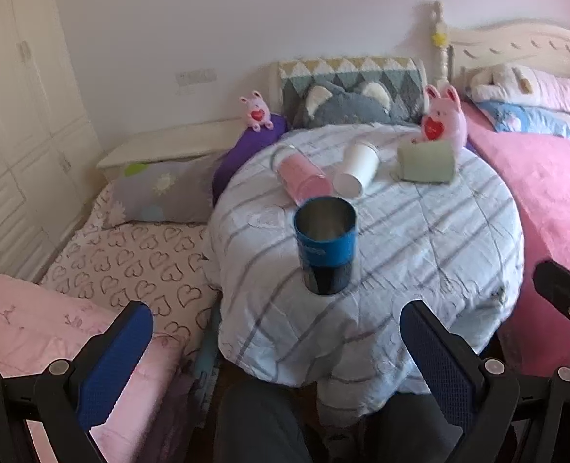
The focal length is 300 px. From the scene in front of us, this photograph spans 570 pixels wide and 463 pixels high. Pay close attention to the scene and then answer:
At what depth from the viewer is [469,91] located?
3.743ft

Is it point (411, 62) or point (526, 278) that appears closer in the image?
point (526, 278)

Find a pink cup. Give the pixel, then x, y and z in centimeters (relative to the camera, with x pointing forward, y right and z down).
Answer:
[299,179], at (45.9, 2.3, -8.0)

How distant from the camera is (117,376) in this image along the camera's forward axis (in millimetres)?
79

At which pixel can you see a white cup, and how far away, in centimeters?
[356,174], 47.1 centimeters

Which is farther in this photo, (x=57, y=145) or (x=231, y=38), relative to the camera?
(x=57, y=145)

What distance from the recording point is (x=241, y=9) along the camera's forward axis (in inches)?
47.10

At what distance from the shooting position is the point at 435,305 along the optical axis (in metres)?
0.331

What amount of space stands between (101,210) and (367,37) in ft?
5.358

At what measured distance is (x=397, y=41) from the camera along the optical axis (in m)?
1.176

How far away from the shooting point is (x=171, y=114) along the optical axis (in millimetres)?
1663

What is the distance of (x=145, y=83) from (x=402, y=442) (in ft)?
6.569

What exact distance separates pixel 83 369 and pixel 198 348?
80.6cm

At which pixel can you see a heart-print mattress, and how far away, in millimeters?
(136, 267), 1058 millimeters

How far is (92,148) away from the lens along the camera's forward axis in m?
1.780

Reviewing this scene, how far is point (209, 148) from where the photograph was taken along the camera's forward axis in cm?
137.7

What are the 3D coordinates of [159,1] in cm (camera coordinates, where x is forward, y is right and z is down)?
(118.0, -68.3, -126.2)

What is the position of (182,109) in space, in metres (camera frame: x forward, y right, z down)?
(1.631, -0.621, -0.733)

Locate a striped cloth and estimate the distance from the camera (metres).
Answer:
(427, 247), 0.382 metres

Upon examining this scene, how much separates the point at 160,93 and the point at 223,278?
1.570 meters

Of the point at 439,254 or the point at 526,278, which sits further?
the point at 526,278

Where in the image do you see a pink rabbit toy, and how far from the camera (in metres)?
(444, 119), 0.534 metres

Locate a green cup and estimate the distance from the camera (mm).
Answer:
(427,162), 472 mm
